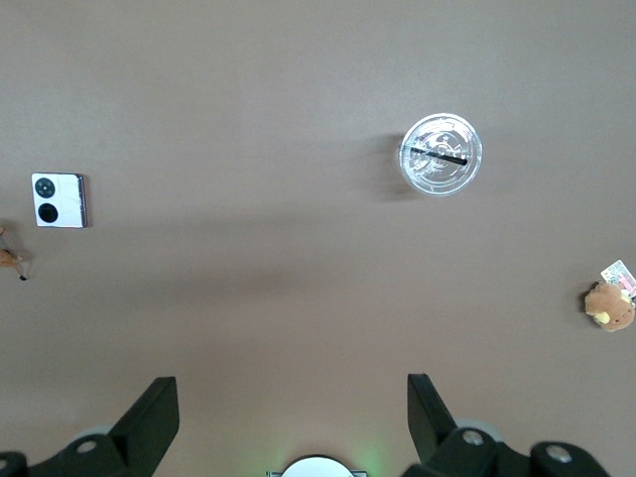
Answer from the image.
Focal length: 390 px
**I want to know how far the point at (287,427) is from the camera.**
708 millimeters

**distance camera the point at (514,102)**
583 millimeters

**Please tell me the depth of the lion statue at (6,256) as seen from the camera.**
631 millimeters

